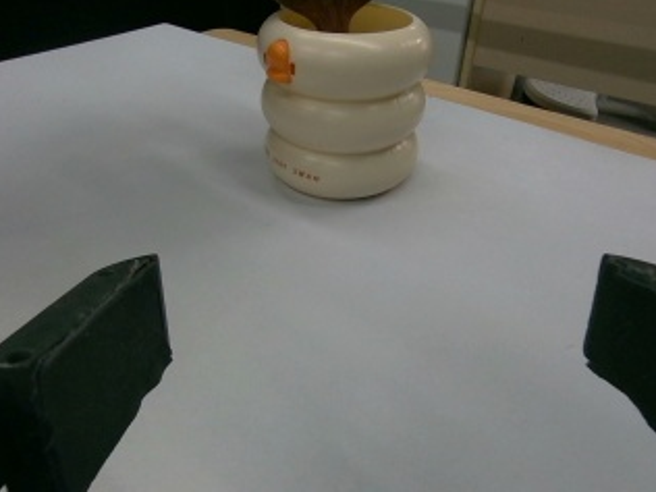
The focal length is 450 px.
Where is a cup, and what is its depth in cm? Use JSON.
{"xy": [343, 92], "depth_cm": 24.0}
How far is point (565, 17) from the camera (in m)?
1.20
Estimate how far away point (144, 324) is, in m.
0.08
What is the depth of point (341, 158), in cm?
26.7
